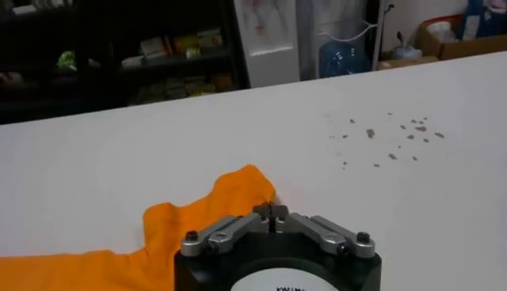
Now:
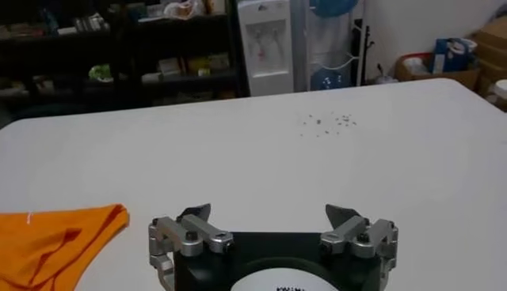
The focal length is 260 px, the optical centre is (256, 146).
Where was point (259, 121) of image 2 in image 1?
[266, 135]
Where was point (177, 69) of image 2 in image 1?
[161, 51]
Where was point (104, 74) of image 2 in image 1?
[75, 61]
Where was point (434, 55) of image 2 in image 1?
[465, 17]
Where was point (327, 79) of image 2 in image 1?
[338, 54]
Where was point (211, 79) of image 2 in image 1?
[202, 60]
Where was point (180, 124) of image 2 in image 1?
[137, 143]
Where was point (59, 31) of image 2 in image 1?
[14, 10]
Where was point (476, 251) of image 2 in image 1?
out of view
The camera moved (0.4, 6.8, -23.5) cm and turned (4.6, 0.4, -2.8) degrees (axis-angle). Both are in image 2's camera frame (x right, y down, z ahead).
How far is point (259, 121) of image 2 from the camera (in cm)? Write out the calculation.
Same point in image 1: (266, 135)
Lens distortion: small
With the camera's turn undone = (266, 135) rotated by (-4.6, -0.4, 2.8) degrees = (264, 156)
Disparity in y = 156 - 121 = 35 px
Pixels from centre = 156 - 146 = 10 px
Depth = (focal length * move down - pixels from centre * move ahead) / disparity = (260 * 6.8 - 10 * (-23.5)) / 35 = (1768 - (-235)) / 35 = 2003 / 35 = 57.2 cm
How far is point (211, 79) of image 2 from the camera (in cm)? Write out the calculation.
Same point in image 1: (202, 60)
Lens distortion: small
With the camera's turn undone = (202, 60) rotated by (-4.6, -0.4, 2.8) degrees = (205, 80)
Disparity in x = 205 - 211 = -6 px, too small to triangulate
Depth by eye: about 177.0 cm
